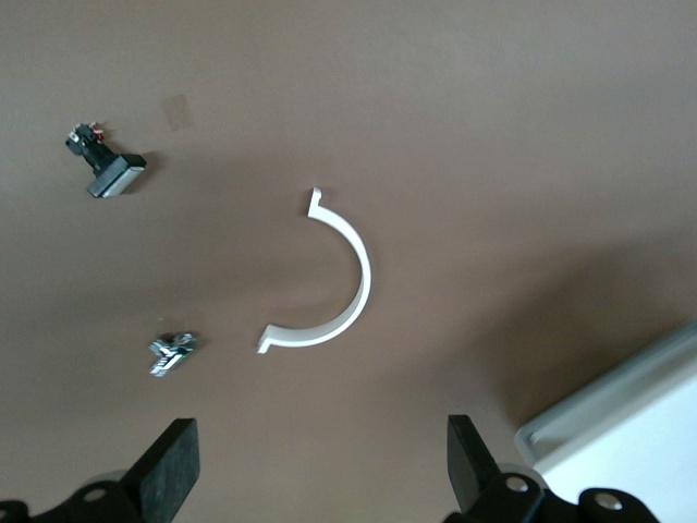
In the actual world, the spot at pixel (551, 159) is how far from the spot at pixel (373, 333)? No need to be exact. Tell me briefly.
Somewhere around 0.27 m.
Give the depth of the spot at pixel (104, 408) relative to the camera. No need to be exact. Tell me briefly.
Around 0.51 m.
How far away from the viewer does the spot at pixel (373, 333) sit? No need to be exact. Tell me briefly.
Maybe 0.50 m.
Estimate, in the real 3D scene, the distance from the spot at pixel (517, 333) to the spot at pixel (104, 408). No need to be exact. Tell me briefly.
Close to 0.51 m.
Distance from the spot at pixel (295, 299) to the spot at pixel (494, 250)? No need to be exact. Tell me briefly.
~0.23 m
Can you tell how far the spot at pixel (551, 159) is from the camera? No need to be exact. Tell me briefly.
Around 0.44 m.
Depth reading at the spot at pixel (494, 250)? No need to be exact. Tell me briefly.
Maybe 0.47 m.
distance from camera to the spot at pixel (295, 299)? No need to be exact. Tell me briefly.
0.48 m, roughly.
